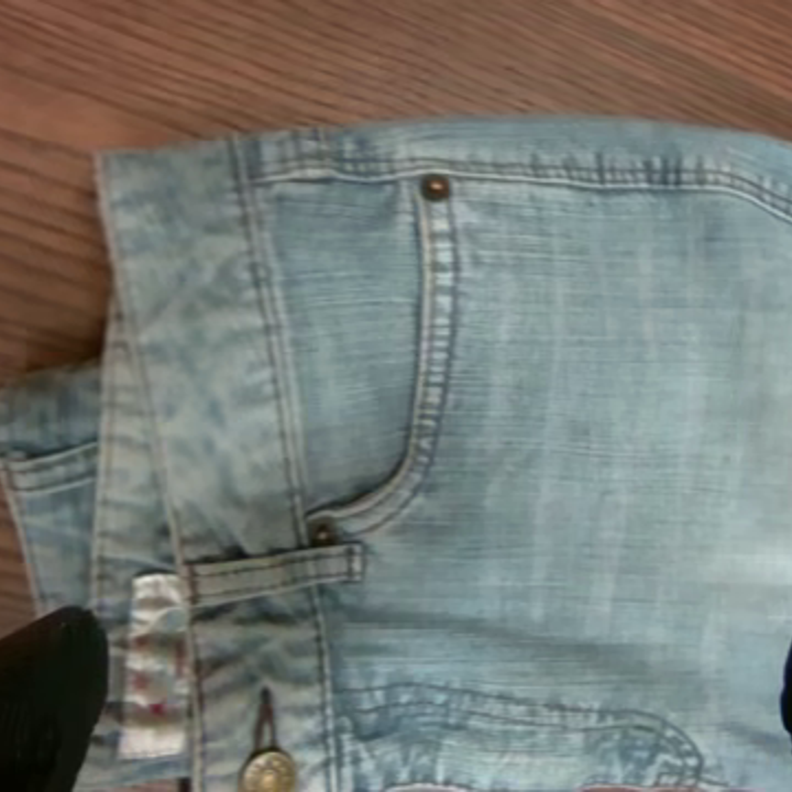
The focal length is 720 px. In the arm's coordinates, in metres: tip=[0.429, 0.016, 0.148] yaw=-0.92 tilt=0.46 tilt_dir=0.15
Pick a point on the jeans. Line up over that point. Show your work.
Jeans: pixel (573, 399)
Spot straight below the gripper: (350, 486)
Gap right in the image ≈ 0.073 m
Gap up in the image ≈ 0.026 m
Image right, in the arm's axes = (cos(yaw), sin(yaw)) = (cos(-0.92), sin(-0.92)) = (0.606, -0.796)
Image up, in the arm's axes = (-sin(yaw), cos(yaw)) = (0.796, 0.606)
Move = gap right × image right + gap up × image up = 0.073 × (0.606, -0.796) + 0.026 × (0.796, 0.606) = (0.065, -0.042) m
New position = tip + move = (0.429, 0.016) + (0.065, -0.042) = (0.494, -0.026) m
Length of the move = √(0.065² + (-0.042)²) = 0.077 m
Lined up before the move (within 0.02 m)? 0.077 ≥ 0.02, so no
